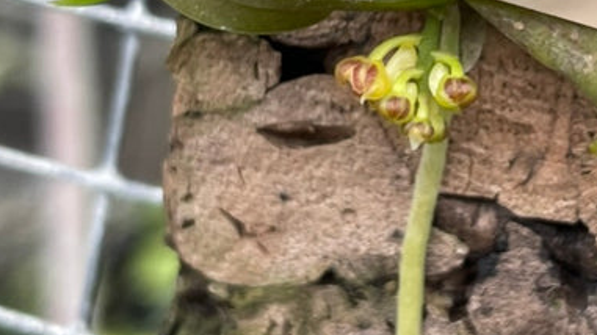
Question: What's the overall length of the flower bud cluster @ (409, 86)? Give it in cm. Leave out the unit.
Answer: 1.4

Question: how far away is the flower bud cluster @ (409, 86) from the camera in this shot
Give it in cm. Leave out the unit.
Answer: 17.4

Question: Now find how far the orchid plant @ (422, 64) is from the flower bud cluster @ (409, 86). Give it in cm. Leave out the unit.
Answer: 0.3

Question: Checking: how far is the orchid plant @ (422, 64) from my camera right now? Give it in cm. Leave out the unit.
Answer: 17.6

